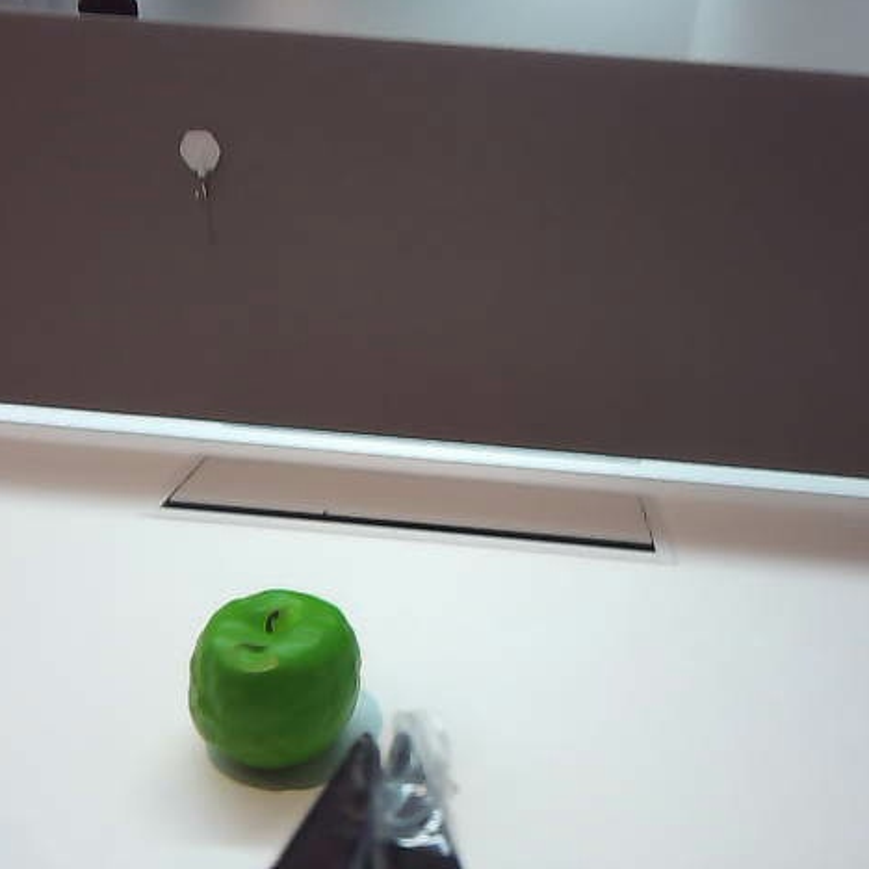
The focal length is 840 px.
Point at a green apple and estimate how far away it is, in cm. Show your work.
Pixel: (277, 660)
Opposite edges: (274, 591), (274, 767)
Size in the image = 767 - 591 = 176 px
Real size ≈ 7.9 cm
Distance from the camera = focal length · real size / size in the image = 840 · 7.9 / 176 = 37.7 cm
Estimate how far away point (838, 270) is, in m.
0.67
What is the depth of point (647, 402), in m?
0.72
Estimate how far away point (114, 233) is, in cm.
69.1
